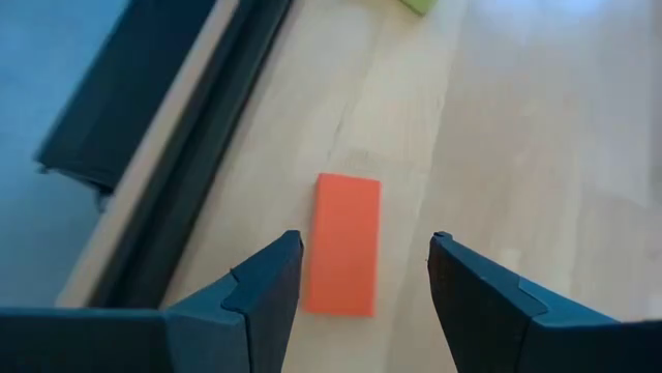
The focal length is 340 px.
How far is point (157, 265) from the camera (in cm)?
13.5
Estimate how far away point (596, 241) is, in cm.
19.2
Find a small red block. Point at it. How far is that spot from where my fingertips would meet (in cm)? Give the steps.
Where the fingertips would meet: pixel (365, 248), depth ≈ 11.0 cm
Small red block: pixel (344, 242), depth ≈ 15.0 cm
Forward = object depth - fingertip depth = 15.0 - 11.0 = 4.0 cm
Right of the fingertips ≈ -0.5 cm
Down from the fingertips ≈ 0.4 cm
Total distance = √(forward² + right² + down²) = √(4.0² + (-0.5)² + 0.4²) = 4.1 cm
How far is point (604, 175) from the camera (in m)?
0.207
